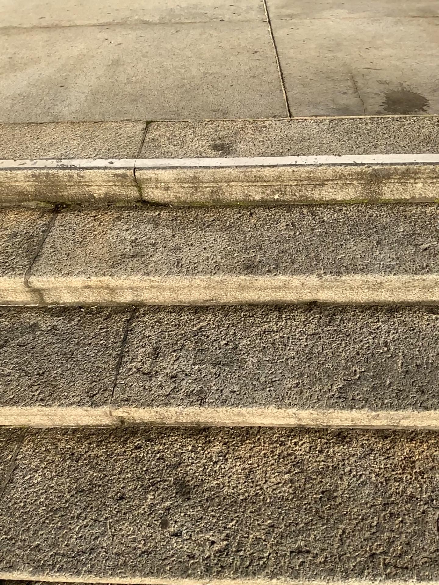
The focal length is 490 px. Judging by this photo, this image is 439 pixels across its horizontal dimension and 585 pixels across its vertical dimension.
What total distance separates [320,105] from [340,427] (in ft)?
3.67

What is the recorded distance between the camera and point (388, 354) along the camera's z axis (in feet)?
3.94

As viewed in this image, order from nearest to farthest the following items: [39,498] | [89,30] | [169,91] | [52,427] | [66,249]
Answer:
1. [39,498]
2. [52,427]
3. [66,249]
4. [169,91]
5. [89,30]

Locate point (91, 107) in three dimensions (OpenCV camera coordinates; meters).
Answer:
(-0.46, -0.65, 1.76)

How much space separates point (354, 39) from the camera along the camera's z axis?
2367 mm

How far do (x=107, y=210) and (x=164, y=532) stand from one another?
0.92 meters

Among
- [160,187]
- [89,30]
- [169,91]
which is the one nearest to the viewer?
[160,187]

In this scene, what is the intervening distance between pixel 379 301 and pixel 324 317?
0.16 metres

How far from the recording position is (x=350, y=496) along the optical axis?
1.08 meters

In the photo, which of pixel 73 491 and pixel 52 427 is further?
pixel 52 427

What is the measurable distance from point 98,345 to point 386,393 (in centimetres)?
72

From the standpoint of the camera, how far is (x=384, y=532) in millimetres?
1019

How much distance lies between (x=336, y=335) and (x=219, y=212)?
1.68ft

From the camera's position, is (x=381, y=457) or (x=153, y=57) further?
(x=153, y=57)

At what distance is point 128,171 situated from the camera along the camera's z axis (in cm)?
140

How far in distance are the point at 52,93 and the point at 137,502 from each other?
5.07 feet

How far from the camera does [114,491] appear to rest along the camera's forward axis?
1104mm

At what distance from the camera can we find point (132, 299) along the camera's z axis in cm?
133

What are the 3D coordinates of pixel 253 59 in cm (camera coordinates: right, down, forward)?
(16, -101, 215)

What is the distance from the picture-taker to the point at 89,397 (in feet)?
3.72

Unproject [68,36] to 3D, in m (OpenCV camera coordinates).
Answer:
(-0.79, -1.32, 2.56)

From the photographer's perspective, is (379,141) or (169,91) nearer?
(379,141)

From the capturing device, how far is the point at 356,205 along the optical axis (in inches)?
57.4
